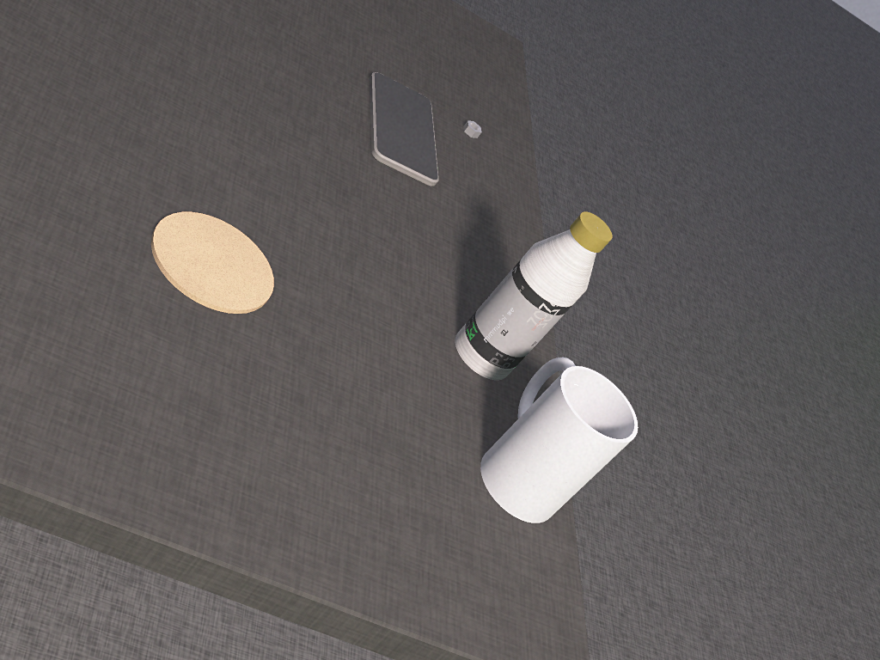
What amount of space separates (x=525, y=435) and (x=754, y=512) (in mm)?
1630

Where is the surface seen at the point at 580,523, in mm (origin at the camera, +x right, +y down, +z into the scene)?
(232, 320, 2079)

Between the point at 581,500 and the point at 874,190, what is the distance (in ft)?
8.13

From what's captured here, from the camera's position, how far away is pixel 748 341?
2883mm

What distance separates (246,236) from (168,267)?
0.09 metres

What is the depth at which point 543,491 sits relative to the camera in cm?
89.7

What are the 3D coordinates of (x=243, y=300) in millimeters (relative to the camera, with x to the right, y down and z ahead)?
(-140, -21, 900)

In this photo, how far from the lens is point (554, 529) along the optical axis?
3.056ft

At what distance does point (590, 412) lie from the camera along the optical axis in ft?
3.05

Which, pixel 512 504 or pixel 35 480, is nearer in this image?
pixel 35 480

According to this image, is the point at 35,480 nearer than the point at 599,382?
Yes

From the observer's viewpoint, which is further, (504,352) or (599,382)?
(504,352)

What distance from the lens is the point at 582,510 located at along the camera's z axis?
210.6 centimetres

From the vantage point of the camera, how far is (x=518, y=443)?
0.90m

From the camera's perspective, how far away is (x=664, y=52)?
3.89m

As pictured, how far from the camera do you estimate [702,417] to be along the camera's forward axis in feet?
8.32

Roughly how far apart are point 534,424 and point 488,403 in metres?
0.11
